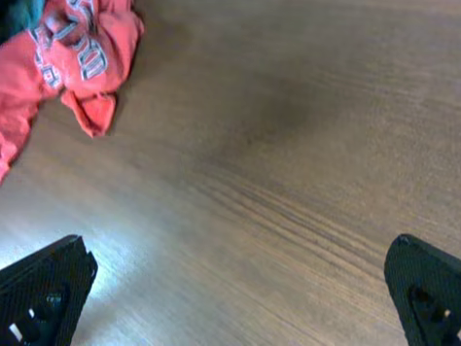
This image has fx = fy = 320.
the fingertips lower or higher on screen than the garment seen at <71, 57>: lower
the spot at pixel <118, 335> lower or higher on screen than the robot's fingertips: lower
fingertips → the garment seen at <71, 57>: 40.3 centimeters
